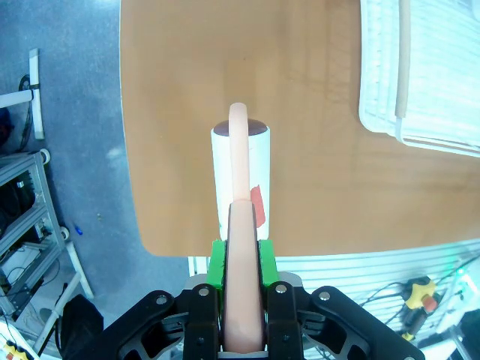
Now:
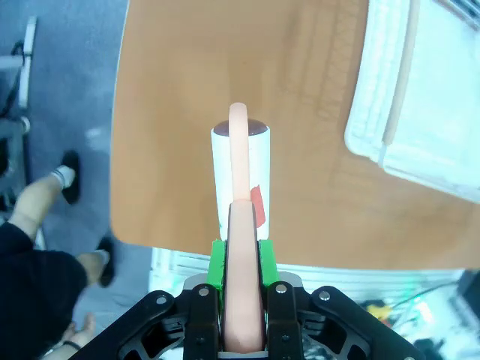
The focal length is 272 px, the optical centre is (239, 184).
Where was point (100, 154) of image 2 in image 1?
[124, 172]
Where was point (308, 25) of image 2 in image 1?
[301, 11]
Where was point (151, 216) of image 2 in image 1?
[178, 225]
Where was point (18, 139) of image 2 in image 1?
[40, 169]
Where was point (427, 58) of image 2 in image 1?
[427, 24]
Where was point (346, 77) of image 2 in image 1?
[350, 56]
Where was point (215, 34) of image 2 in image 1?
[210, 36]
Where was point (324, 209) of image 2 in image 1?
[350, 193]
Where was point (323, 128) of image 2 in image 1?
[335, 111]
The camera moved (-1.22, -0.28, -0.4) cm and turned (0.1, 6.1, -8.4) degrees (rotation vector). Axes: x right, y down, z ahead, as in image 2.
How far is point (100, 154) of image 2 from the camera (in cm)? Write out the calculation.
Same point in image 1: (124, 172)
Lens distortion: too large to triangulate
Depth ≈ 123.8 cm
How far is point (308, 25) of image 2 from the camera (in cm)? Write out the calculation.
Same point in image 1: (301, 11)
Lens distortion: too large to triangulate
Depth ≈ 35.3 cm
